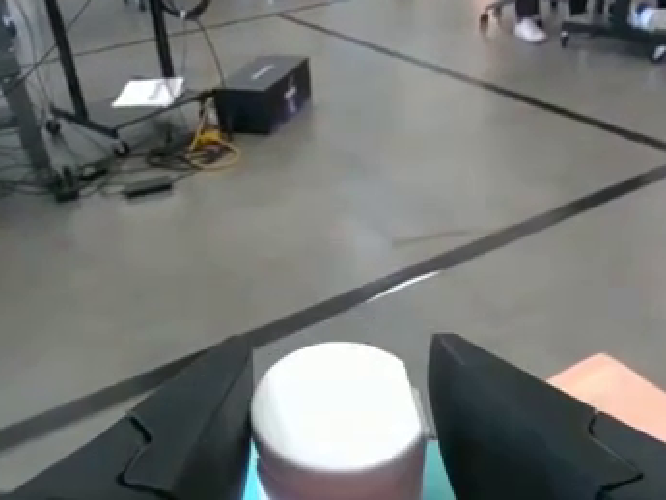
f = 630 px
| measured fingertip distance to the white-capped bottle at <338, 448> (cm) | 2.2 |
